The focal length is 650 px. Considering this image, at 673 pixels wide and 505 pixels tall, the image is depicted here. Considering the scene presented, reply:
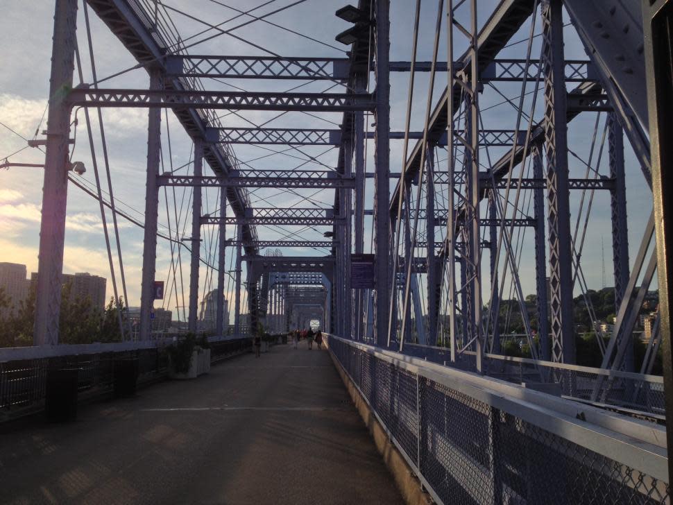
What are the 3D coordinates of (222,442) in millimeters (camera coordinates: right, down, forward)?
(-1603, 2676, 9180)

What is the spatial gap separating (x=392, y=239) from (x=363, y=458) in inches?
1306

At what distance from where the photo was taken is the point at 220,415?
12.0 metres

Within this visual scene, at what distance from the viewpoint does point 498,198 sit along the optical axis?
1727 centimetres

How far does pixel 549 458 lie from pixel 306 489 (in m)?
4.09

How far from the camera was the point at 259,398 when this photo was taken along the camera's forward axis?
49.2 feet

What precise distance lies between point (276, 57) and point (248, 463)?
13.4 metres

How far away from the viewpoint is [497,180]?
26.2 metres

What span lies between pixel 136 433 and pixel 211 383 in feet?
29.1

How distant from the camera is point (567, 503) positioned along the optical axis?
2.82m

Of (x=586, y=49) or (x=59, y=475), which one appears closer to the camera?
(x=59, y=475)

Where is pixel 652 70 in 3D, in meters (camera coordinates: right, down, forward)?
(0.98, -0.56, 2.02)

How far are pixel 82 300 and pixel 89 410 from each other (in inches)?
2021

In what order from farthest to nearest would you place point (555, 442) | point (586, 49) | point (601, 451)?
point (586, 49) > point (555, 442) > point (601, 451)

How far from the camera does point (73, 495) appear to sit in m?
6.25

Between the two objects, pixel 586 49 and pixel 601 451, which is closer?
pixel 601 451

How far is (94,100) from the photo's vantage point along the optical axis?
17.6 meters

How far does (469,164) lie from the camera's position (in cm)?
1477

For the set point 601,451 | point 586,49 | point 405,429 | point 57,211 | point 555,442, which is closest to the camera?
point 601,451

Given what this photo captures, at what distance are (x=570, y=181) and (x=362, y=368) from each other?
10674 millimetres

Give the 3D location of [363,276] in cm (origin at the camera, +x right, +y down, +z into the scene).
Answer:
(75, 67, 1841)

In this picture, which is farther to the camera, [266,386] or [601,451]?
[266,386]

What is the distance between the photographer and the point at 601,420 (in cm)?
249
